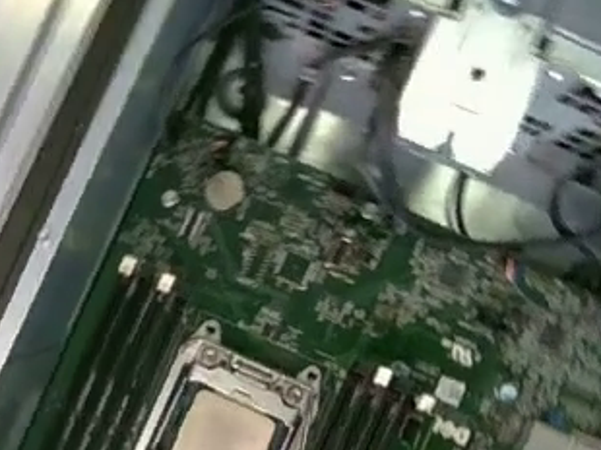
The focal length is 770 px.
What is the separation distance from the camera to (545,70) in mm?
341

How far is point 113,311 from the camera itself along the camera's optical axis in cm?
37.9

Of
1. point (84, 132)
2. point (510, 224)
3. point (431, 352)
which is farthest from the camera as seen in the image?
point (510, 224)

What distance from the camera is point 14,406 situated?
1.116 feet

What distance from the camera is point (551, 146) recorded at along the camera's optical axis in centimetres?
42.1

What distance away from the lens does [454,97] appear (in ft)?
1.07

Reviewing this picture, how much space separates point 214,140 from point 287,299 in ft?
0.29

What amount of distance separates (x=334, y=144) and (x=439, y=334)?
113 mm

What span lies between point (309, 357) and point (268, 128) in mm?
124

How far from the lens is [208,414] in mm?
374

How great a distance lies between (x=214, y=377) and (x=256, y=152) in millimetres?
116

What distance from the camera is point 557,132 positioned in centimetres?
40.3

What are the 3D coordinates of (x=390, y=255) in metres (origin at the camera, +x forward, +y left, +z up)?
(0.401, -0.045, -0.016)

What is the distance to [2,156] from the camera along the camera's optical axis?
40.8 centimetres

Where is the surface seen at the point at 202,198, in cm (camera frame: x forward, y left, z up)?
(39.3, 5.0, 1.3)

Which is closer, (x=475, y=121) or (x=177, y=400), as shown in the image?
(x=475, y=121)

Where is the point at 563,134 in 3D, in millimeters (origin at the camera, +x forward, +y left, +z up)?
(402, -128, 44)

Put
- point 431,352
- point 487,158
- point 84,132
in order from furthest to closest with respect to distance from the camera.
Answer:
point 431,352, point 487,158, point 84,132

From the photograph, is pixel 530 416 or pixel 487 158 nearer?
pixel 487 158

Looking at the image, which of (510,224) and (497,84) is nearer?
(497,84)

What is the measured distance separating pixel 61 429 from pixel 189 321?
3.34 inches

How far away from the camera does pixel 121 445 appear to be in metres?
0.37

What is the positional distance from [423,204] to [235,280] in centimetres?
10.8
